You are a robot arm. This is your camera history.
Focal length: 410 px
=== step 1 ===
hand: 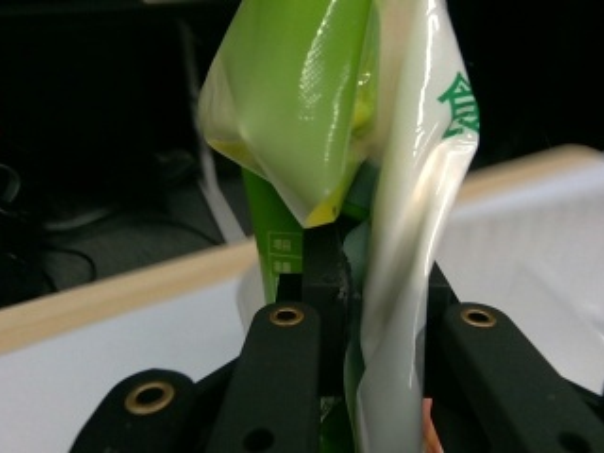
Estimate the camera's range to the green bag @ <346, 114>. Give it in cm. 8.4 cm.
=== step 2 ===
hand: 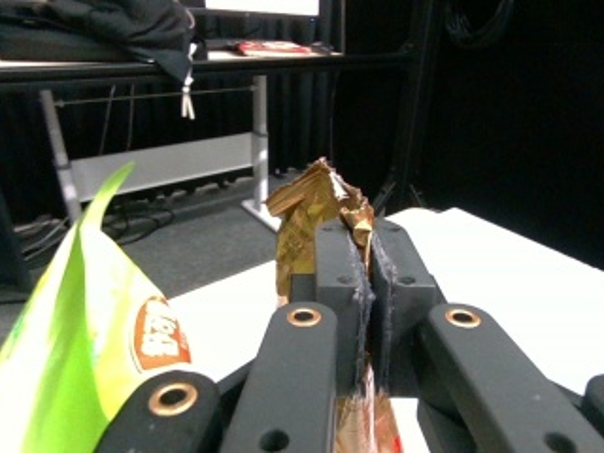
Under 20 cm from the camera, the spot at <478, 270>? No.
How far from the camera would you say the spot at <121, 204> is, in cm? 190.8 cm.
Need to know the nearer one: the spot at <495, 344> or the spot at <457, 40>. The spot at <495, 344>.
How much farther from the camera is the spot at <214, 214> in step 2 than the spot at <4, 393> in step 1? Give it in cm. 169.9 cm.
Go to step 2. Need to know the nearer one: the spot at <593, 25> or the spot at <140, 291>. The spot at <140, 291>.
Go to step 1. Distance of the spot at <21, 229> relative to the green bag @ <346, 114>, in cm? 144.2 cm.
